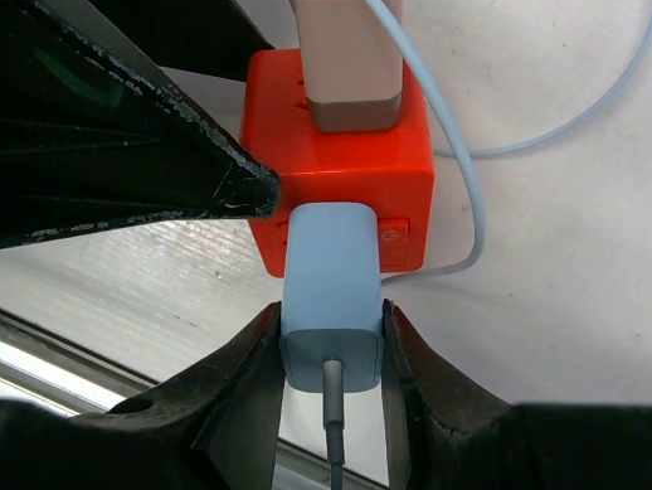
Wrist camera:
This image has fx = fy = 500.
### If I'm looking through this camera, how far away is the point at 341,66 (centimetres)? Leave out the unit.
12.7

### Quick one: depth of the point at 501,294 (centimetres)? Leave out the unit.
22.2

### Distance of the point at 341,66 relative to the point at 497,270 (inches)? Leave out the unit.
5.2

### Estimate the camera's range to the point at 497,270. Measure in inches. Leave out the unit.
8.7

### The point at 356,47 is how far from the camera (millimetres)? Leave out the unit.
122

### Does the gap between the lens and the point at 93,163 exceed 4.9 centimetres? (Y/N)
Y

